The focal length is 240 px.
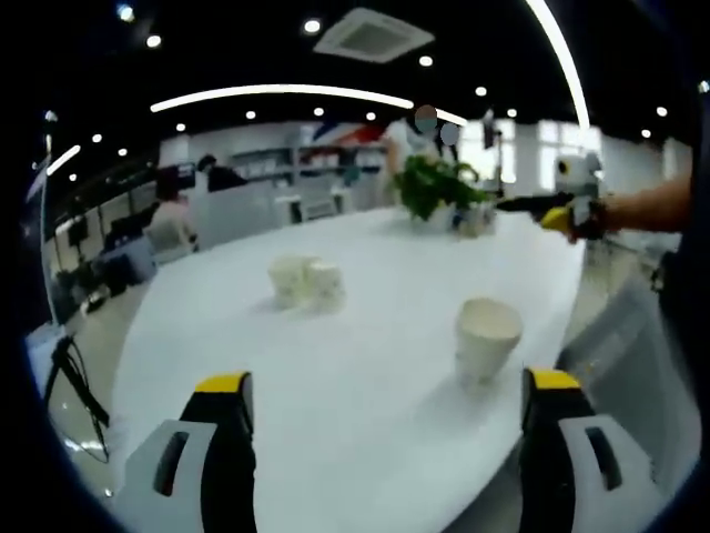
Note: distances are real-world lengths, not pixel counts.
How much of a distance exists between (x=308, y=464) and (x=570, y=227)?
39.5 centimetres

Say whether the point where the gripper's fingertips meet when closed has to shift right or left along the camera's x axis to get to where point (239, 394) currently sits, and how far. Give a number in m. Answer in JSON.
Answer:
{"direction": "left", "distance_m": 0.057}

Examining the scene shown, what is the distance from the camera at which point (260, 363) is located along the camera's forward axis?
11.42 inches

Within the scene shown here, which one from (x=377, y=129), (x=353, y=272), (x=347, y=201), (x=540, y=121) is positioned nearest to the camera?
(x=353, y=272)

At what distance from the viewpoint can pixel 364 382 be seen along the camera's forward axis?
26.6 cm

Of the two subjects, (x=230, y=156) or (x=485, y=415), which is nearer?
(x=485, y=415)

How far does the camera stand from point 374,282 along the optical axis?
1.701ft

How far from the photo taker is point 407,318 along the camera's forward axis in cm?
38.9

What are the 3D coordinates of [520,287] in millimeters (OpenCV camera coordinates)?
(318, 31, 463)

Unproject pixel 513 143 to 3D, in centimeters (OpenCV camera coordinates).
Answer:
(321.2, -308.6, 438.0)

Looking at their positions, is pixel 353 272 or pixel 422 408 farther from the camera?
pixel 353 272

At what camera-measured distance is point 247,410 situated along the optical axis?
0.080 m

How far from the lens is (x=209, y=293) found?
1.604ft

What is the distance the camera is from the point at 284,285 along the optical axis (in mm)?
403

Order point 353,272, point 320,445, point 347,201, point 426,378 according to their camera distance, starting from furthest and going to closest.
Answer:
point 347,201, point 353,272, point 426,378, point 320,445

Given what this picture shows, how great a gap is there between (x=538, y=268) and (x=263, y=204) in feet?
3.912

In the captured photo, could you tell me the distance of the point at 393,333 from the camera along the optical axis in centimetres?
35.3

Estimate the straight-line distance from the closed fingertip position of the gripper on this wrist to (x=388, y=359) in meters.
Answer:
0.190

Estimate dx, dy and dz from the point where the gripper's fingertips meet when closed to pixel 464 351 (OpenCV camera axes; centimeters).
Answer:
(8.4, 2.4, 8.2)

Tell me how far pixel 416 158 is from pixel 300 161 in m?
4.757

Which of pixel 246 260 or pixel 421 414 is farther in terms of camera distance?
pixel 246 260

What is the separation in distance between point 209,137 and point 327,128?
2.834 m

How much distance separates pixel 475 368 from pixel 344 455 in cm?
15.4

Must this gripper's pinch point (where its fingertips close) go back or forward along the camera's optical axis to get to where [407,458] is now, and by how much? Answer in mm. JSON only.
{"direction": "forward", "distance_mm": 46}

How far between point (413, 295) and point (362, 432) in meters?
0.295

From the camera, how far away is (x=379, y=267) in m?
0.596

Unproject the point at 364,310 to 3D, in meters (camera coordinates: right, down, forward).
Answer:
(-0.025, 0.066, 0.417)
